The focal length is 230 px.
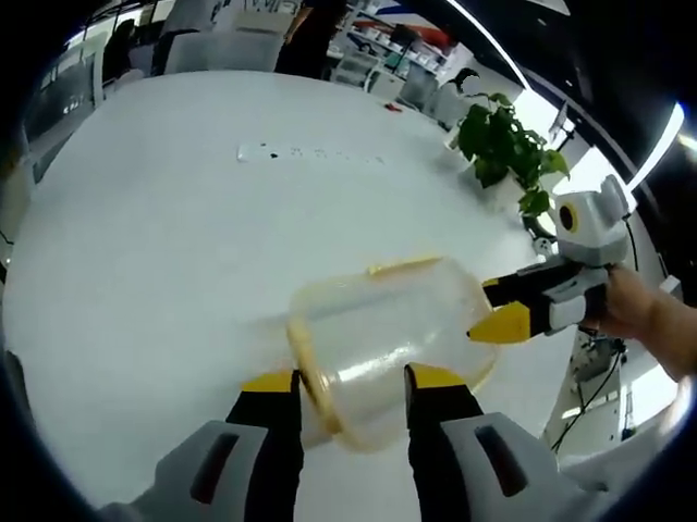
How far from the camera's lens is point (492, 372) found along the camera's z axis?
0.808 feet

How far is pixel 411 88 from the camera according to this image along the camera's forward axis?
2812 millimetres

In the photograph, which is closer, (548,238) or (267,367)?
(267,367)

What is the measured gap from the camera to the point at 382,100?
0.804 meters

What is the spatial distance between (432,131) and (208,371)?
1.017 metres

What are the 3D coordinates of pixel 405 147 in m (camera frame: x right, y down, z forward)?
(0.133, -0.296, 0.530)

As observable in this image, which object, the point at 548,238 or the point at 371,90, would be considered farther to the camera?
the point at 371,90

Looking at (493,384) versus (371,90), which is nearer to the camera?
(493,384)

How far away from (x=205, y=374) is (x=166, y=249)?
0.124m

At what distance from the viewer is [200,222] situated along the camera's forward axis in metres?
0.200

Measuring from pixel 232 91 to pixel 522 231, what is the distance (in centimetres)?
95.1

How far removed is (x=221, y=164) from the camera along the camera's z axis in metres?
0.253

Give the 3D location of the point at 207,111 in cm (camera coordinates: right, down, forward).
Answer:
(-29.0, -30.0, 31.4)

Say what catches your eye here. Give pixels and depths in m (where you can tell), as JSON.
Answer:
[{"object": "white desk", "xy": [163, 218], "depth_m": 0.181}, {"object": "clear plastic food container", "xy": [376, 348]}, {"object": "potted plant", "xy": [503, 147], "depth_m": 0.424}]

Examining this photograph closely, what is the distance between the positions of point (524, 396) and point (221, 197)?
0.512 meters

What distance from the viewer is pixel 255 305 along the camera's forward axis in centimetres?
18.3

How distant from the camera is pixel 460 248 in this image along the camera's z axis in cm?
36.3

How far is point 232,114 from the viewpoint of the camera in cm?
33.3
